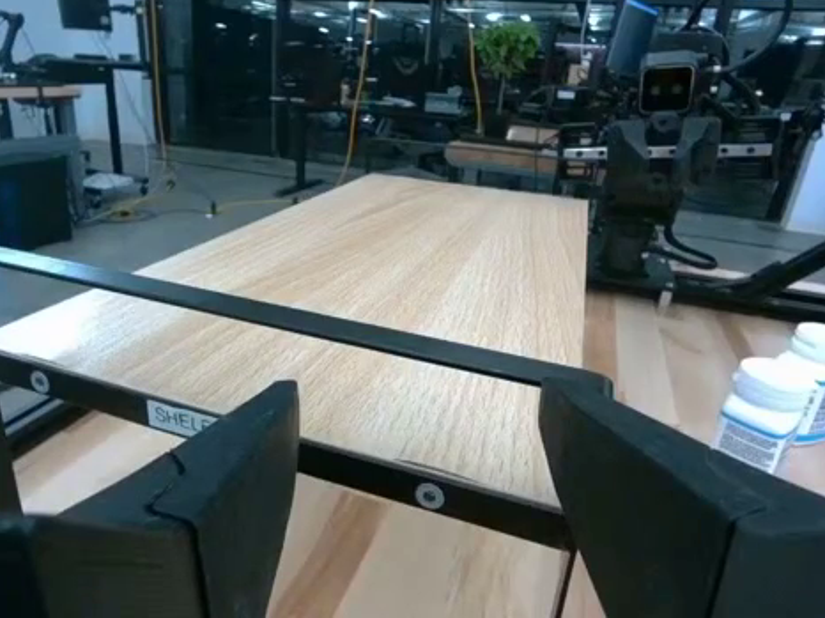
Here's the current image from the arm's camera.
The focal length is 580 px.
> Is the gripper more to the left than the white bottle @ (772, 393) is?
Yes.
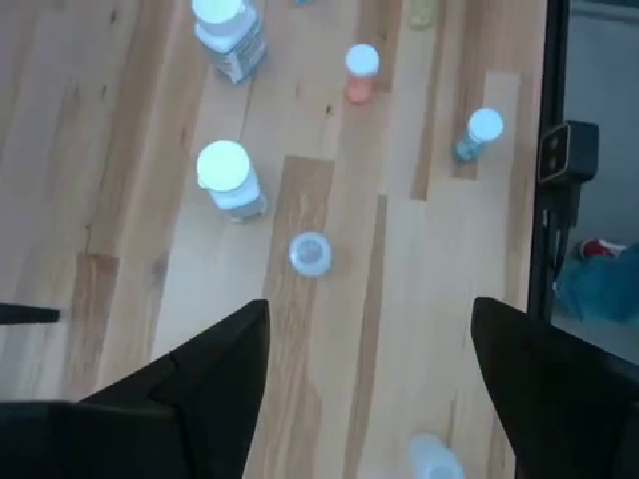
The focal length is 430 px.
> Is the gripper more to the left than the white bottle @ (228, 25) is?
No.
